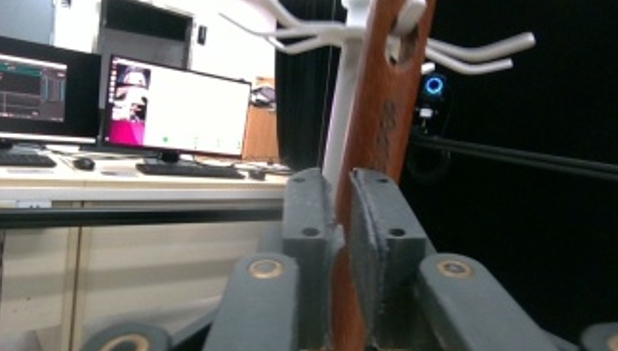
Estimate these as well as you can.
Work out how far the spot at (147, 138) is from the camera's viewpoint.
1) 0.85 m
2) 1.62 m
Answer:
2
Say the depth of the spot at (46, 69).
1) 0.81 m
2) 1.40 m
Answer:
2
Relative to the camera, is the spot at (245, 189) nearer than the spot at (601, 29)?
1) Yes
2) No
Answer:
2
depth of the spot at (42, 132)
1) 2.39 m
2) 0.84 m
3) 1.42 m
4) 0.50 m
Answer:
3
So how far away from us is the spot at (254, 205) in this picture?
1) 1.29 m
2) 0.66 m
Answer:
1
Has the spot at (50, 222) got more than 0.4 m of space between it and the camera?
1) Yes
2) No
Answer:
1
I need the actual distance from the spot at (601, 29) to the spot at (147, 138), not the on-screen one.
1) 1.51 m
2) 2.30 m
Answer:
1
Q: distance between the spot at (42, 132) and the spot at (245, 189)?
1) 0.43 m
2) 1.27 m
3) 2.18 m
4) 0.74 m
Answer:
4
